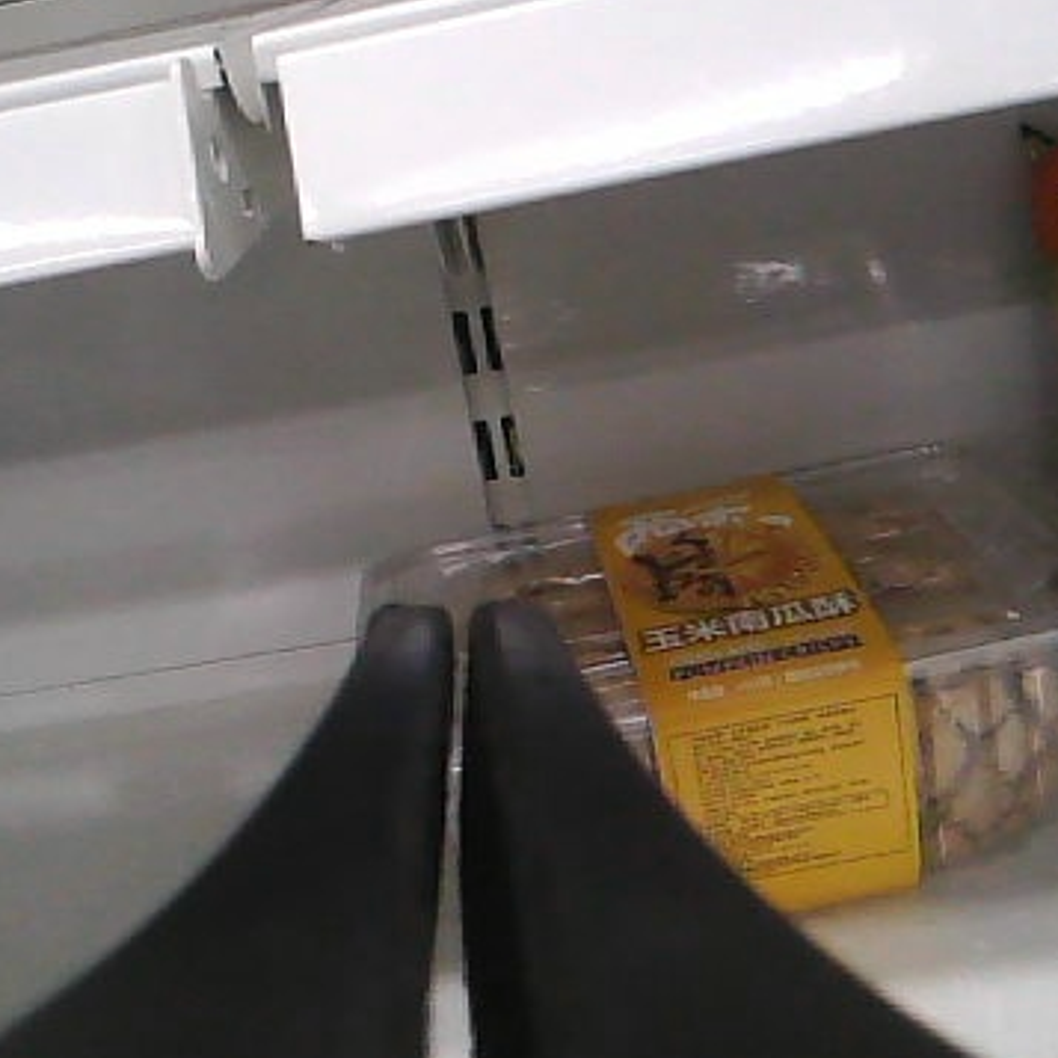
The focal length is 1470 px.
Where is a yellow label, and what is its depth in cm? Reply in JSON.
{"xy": [774, 686], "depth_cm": 42.6}
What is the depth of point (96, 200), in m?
0.250
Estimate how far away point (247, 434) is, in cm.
64.4
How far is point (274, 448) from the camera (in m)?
0.646
